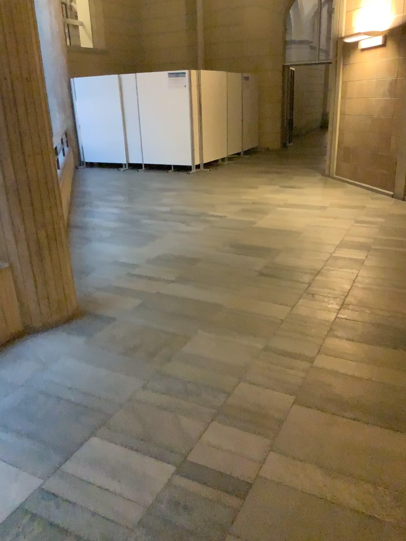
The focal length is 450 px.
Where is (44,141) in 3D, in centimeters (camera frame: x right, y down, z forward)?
(-95, -74, 271)

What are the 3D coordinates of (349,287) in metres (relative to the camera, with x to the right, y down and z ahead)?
(1.14, 0.18, 3.50)

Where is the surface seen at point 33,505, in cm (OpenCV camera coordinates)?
(-63, 90, 169)

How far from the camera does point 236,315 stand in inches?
123

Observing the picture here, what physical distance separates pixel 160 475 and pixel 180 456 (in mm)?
125

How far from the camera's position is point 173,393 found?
2.32 meters

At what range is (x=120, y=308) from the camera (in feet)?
10.7

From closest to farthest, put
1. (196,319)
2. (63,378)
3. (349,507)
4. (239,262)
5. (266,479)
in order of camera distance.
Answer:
(349,507), (266,479), (63,378), (196,319), (239,262)

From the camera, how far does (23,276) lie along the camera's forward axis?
287 centimetres

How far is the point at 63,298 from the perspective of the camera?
10.1ft

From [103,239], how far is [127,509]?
3.45 m

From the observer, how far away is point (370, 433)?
199cm

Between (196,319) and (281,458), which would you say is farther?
(196,319)

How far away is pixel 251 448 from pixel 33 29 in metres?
2.48

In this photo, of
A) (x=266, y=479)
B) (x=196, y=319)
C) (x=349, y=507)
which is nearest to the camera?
(x=349, y=507)

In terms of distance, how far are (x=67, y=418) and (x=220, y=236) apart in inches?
117

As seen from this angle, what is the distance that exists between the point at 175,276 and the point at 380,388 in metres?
1.97

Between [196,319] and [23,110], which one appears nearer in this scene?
[23,110]

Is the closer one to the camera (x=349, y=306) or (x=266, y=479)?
(x=266, y=479)

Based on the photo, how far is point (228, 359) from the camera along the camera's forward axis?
103 inches

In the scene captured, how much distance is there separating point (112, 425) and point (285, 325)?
1347 millimetres

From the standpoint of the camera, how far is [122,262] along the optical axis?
13.7 ft

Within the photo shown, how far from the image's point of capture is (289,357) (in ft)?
8.53
